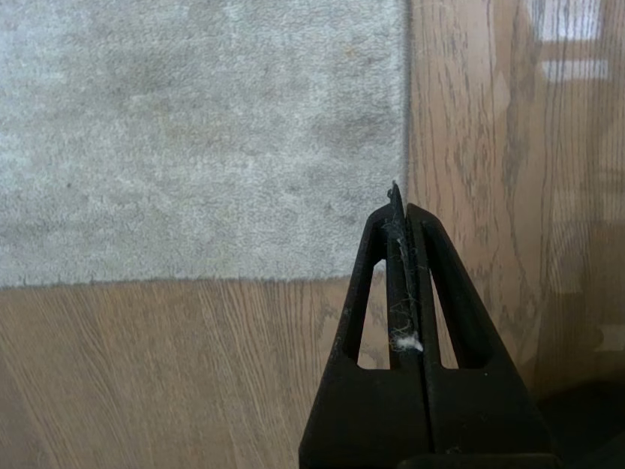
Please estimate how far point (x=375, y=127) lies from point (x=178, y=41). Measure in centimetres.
About 19.0 cm apart.

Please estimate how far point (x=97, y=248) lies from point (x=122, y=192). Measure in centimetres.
About 7.3 cm apart.

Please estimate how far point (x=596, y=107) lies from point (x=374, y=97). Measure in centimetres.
About 20.7 cm apart.

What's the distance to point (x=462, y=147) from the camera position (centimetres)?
It's about 46.0 cm away.

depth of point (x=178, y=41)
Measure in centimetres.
I'd estimate 44.7 cm.

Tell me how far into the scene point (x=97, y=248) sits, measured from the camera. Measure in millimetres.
About 534 mm from the camera.

